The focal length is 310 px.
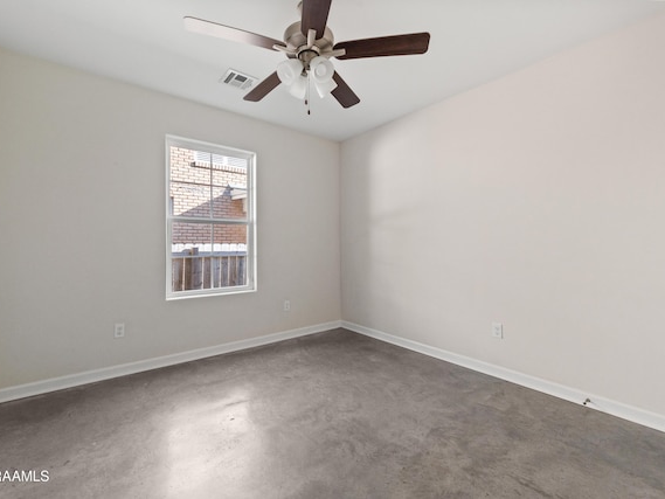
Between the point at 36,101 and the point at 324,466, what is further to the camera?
the point at 36,101

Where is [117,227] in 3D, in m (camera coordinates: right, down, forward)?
(-1.93, -0.20, 2.68)

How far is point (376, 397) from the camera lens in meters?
2.40

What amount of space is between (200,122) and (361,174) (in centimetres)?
203

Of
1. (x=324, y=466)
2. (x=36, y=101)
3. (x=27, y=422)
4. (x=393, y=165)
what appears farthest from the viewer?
(x=393, y=165)

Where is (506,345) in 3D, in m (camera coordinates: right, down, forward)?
(1.51, 0.84, 2.78)

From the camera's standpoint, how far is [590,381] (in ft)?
7.66

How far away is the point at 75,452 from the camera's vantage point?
1.67m

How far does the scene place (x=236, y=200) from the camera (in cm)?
355

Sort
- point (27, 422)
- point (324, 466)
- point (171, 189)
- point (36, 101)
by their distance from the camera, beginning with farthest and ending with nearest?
point (171, 189) → point (36, 101) → point (27, 422) → point (324, 466)

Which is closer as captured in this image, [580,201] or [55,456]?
[55,456]

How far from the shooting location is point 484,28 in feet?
7.05

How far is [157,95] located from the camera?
289cm

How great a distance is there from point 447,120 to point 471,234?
1.18 meters

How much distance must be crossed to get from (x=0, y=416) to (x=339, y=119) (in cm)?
388

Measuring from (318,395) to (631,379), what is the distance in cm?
215

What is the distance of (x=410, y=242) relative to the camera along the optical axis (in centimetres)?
354

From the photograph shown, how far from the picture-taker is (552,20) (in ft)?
6.89

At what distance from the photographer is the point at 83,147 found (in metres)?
2.51

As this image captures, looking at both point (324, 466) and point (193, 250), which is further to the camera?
point (193, 250)

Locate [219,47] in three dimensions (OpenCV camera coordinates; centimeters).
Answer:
(-85, -151, 227)

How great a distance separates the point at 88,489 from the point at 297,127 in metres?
3.70

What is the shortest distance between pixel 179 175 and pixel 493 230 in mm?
3097
